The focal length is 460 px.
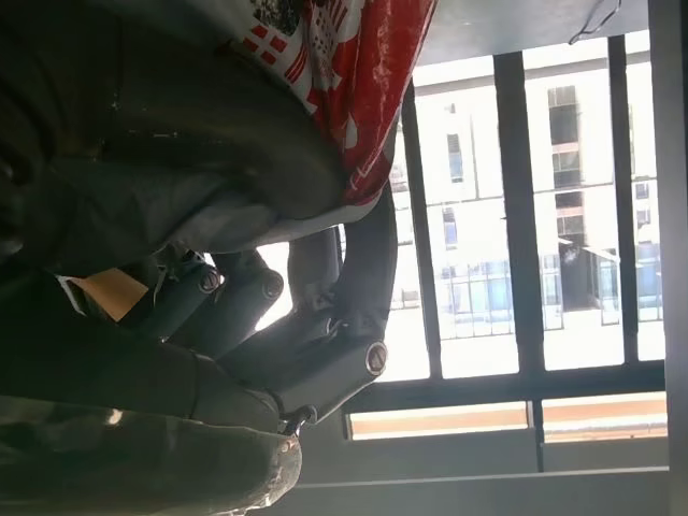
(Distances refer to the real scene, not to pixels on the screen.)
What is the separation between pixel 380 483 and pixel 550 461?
898 millimetres

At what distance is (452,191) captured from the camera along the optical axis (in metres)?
2.675

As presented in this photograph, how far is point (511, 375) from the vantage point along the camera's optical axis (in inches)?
101.57

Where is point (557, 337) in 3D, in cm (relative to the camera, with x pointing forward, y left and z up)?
(256.0, -118.9, -44.1)

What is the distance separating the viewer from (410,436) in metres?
2.569

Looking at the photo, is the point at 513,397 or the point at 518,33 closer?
the point at 518,33

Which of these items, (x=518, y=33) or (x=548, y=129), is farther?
(x=548, y=129)

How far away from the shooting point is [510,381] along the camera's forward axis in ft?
8.462

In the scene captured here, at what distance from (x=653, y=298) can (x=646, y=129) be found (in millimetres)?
920

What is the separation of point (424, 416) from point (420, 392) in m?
0.140

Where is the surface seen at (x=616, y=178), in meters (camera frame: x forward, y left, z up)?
(2.520, -1.493, 0.432)

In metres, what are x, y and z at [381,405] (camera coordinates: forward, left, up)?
(2.683, -0.217, -0.862)

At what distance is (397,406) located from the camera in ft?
8.735

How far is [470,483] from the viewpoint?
2325mm

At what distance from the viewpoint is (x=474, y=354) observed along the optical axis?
8.632 feet

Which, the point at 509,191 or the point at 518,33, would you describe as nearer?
the point at 518,33

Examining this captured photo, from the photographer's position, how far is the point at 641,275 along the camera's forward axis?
2.499 meters

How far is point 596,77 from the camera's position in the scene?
2.554 m

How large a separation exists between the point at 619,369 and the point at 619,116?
1.380 meters

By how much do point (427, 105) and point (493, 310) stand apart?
1241 mm

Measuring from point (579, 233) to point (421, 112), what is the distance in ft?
3.695
